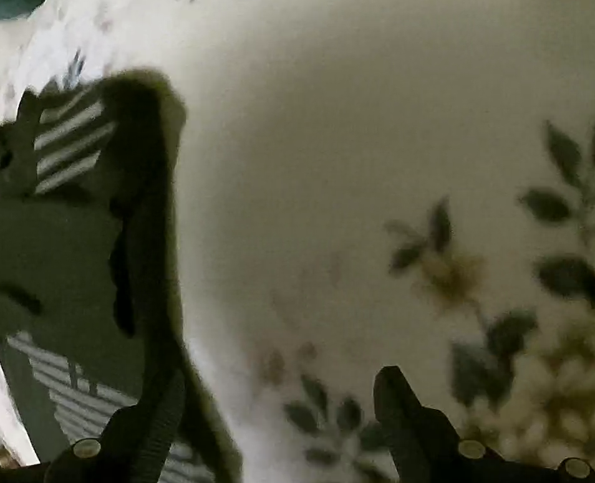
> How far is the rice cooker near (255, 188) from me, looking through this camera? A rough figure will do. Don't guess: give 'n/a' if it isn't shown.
n/a
> From this vantage point, how far off is the surface at (579, 452)? A rough figure will do.
roughly 5 inches
> the depth at the surface at (95, 81)? A rough figure will do.
roughly 10 inches
